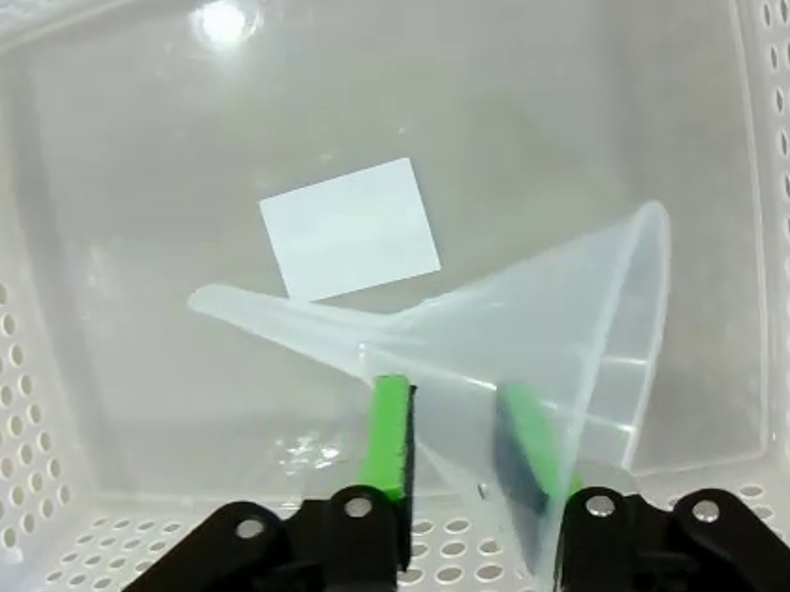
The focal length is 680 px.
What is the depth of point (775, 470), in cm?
20.4
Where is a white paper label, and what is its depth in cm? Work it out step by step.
Position in the image: (348, 226)
Endpoints: (275, 256), (425, 213)
Size in pixels = sqrt((425 - 275)^2 + (256 - 213)^2) = 156 px
Physical size: about 5.1 cm
Depth = focal length * physical size / size in pixels = 680 * 5.1 / 156 = 22.2 cm
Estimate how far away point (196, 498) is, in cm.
24.2
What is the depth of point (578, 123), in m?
0.196
